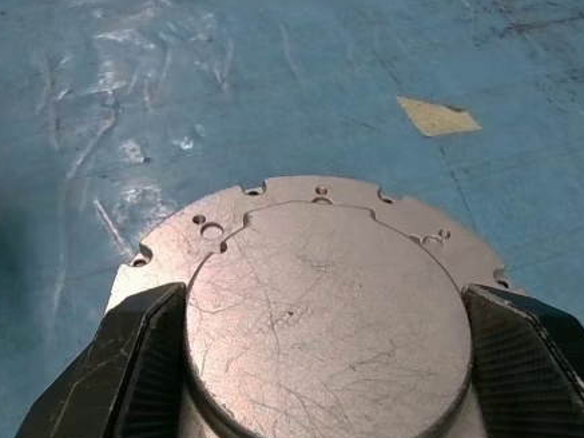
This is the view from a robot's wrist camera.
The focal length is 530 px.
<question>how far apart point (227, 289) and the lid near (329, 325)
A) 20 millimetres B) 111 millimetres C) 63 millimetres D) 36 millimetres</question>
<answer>A</answer>
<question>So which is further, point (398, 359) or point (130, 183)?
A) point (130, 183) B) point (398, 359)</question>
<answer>A</answer>
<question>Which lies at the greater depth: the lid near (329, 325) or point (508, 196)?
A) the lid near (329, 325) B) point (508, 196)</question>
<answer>B</answer>
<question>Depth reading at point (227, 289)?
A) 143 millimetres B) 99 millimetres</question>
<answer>B</answer>
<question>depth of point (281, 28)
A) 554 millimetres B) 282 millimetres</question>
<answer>B</answer>
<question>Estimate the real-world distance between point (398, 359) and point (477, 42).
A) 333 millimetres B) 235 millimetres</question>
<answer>B</answer>
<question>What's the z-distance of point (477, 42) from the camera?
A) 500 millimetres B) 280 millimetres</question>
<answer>B</answer>
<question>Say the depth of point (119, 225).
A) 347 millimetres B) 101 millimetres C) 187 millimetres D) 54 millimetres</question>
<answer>C</answer>
